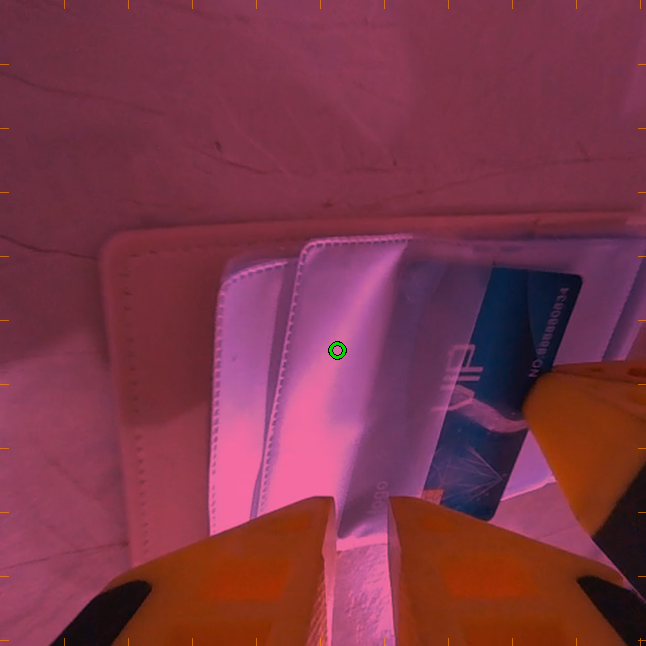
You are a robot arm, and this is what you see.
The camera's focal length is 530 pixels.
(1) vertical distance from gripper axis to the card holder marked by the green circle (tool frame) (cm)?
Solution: 1.4 centimeters up
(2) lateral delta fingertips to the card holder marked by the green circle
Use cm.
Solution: 0.5 centimeters to the left
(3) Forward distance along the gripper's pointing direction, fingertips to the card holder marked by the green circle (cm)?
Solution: about 3.8 centimeters
